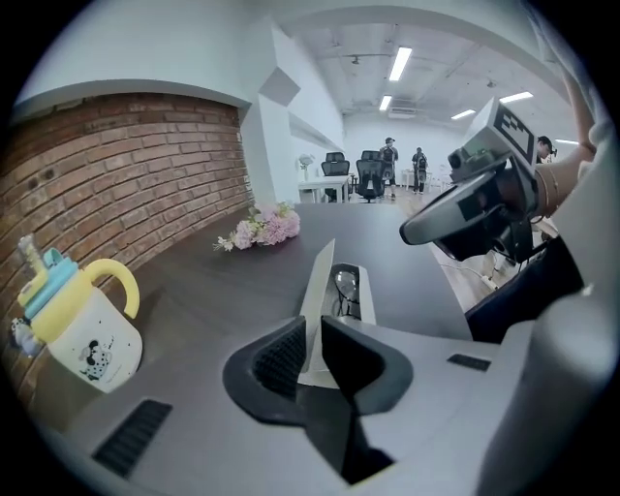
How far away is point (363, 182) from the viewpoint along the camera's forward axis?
2404 millimetres

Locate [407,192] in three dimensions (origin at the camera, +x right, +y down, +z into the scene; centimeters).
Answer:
(314.5, -176.6, 409.8)

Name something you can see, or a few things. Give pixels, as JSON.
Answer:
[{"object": "glasses", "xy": [347, 288]}]

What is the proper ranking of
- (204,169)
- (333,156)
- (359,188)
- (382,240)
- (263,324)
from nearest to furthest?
(263,324)
(382,240)
(204,169)
(333,156)
(359,188)

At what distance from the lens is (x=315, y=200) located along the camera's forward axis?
7.380 feet

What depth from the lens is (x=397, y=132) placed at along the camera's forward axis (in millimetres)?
3548

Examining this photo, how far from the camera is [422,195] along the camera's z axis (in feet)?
12.285

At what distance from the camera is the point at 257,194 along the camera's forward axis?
3.339ft

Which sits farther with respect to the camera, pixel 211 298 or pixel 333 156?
pixel 333 156

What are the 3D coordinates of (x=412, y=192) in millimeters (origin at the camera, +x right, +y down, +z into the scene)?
(3333, -1782, 4081)

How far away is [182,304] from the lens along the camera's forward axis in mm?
195

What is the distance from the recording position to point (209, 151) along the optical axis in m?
0.641

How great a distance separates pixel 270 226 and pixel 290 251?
7.4 centimetres

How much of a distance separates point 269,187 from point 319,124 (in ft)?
6.342

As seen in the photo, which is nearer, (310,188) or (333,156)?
(310,188)

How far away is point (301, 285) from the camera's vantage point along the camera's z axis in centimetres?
22.5

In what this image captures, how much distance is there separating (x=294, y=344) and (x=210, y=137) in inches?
40.74

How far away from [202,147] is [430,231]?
0.994 m
